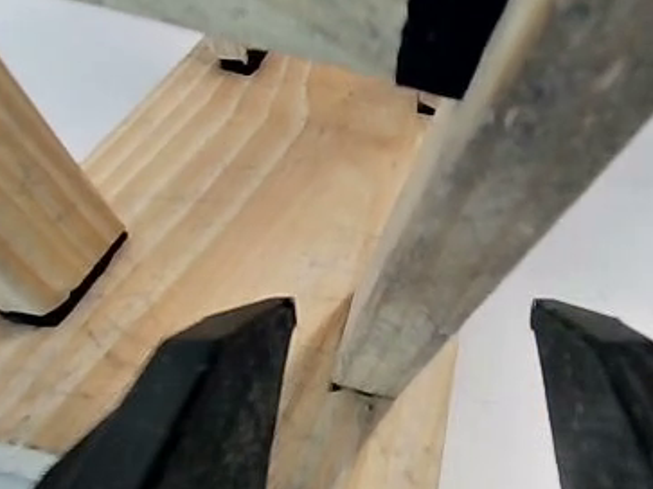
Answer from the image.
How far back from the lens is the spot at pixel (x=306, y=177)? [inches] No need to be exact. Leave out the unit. 8
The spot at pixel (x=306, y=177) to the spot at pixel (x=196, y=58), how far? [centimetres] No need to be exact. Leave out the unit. 10
